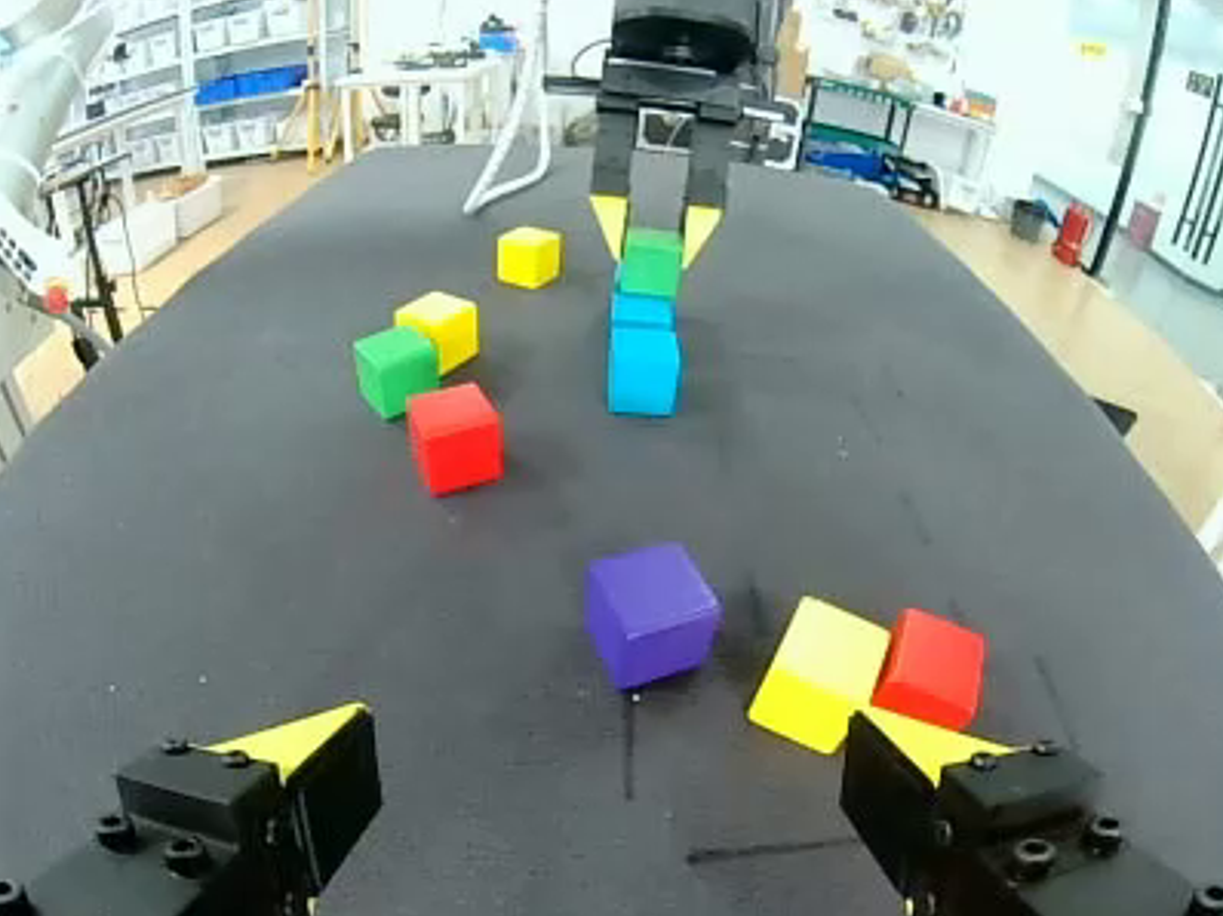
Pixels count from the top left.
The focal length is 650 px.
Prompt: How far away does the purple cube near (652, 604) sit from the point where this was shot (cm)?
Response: Maybe 18.1 centimetres.

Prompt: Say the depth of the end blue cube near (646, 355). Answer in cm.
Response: 28.9 centimetres, roughly.

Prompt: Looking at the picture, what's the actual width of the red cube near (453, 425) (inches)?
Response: It measures about 1.3 inches.

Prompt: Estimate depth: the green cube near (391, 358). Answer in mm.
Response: 269 millimetres, roughly.

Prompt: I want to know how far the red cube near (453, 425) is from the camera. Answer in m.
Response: Estimated at 0.236 metres.

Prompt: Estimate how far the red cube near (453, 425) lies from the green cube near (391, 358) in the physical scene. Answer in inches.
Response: It comes to 2.4 inches.

